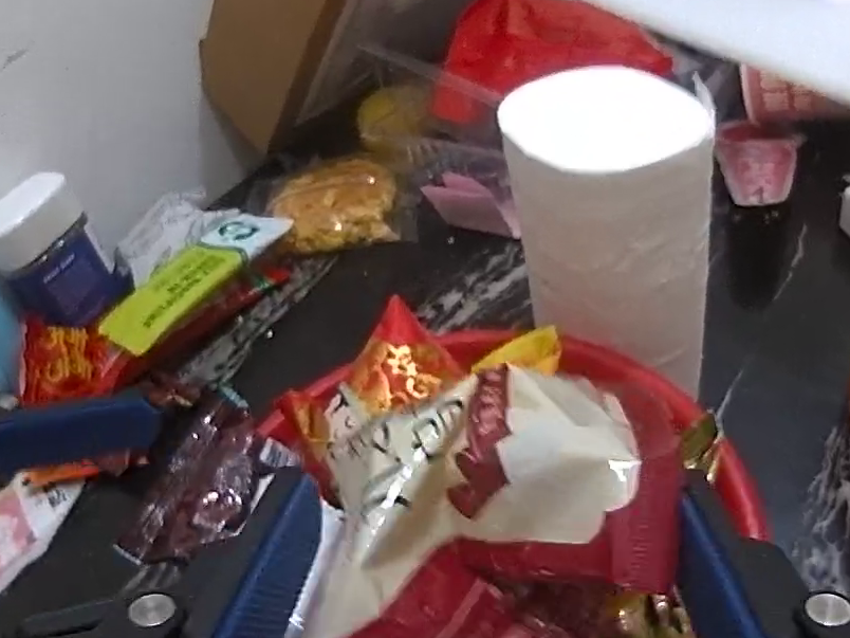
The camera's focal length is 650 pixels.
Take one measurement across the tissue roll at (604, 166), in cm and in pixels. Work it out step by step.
True size ≈ 9.7 cm
Endpoints: (597, 342), (608, 66)
Size in pixels = √((608 - 597)² + (342 - 66)²) = 276 px
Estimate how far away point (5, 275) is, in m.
0.324
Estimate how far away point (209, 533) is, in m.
0.170
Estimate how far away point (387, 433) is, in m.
0.135
